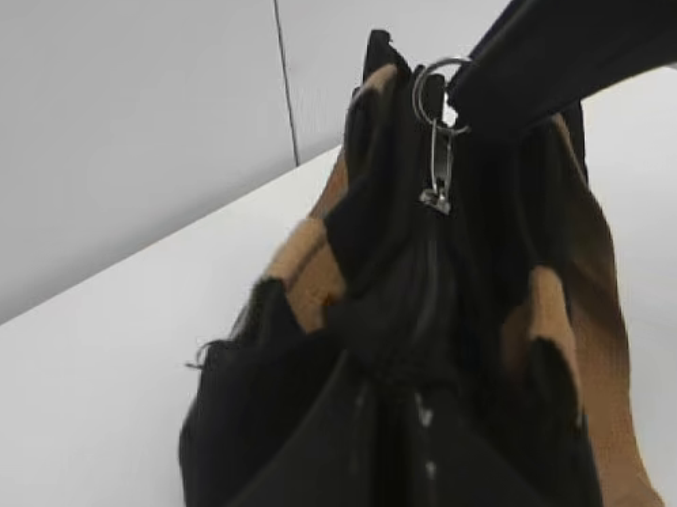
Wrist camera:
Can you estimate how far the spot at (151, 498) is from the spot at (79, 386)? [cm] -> about 9.8 centimeters
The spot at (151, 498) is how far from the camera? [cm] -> about 35.9 centimeters
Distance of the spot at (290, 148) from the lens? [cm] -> about 60.9 centimeters
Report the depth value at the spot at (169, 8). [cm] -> about 46.6 centimeters
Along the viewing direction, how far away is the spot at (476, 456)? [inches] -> about 3.3 inches
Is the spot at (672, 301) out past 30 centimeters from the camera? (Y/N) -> Y
